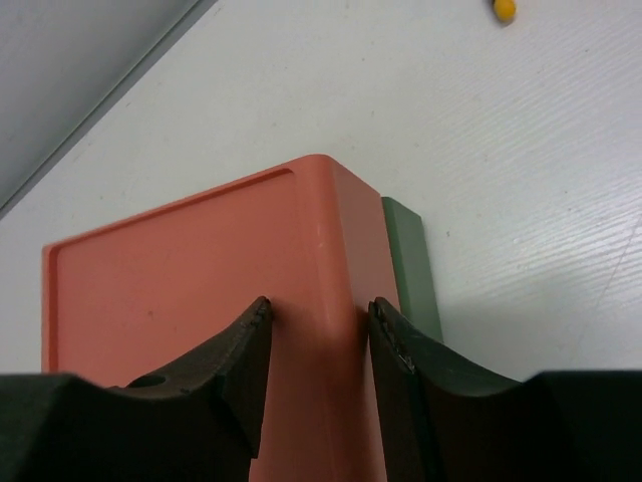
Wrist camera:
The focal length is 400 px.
Is the green box near (407,262) inside 1 inch of the manipulator's finger tips? (Y/N)

N

